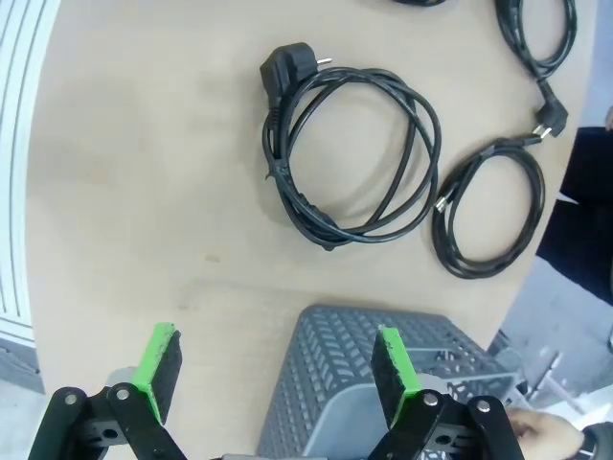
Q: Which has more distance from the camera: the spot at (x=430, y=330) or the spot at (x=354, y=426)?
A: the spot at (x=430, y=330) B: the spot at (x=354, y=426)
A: B
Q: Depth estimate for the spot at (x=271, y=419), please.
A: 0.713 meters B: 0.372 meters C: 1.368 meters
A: B
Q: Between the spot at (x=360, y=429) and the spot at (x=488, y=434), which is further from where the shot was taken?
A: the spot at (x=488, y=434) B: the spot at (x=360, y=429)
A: B
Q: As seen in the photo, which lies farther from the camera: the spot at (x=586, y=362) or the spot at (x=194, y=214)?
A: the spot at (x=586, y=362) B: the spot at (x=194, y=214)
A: A
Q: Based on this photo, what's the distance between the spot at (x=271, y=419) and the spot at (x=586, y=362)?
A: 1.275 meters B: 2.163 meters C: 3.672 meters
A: C
